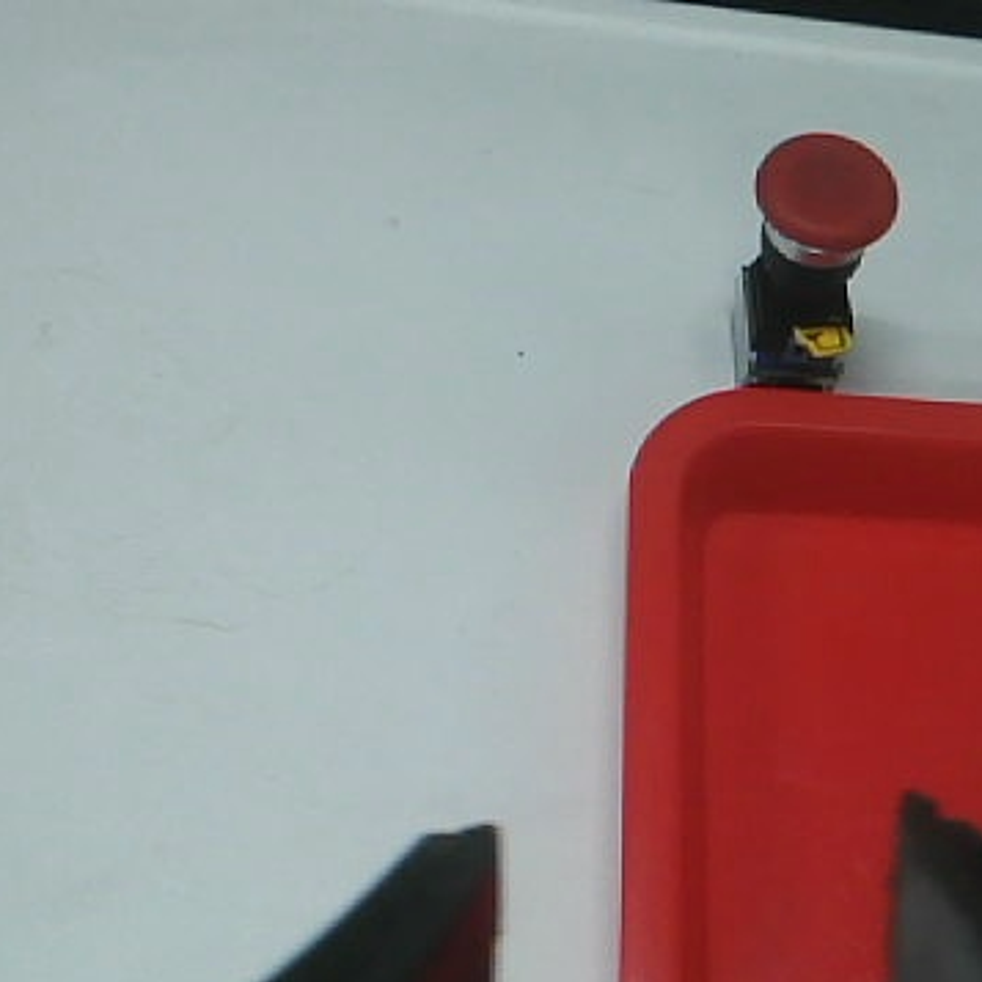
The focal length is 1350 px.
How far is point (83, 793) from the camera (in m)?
0.34
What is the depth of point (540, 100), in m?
0.47
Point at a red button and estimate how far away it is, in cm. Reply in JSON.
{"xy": [829, 193], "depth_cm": 35.9}
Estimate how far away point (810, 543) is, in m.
0.39
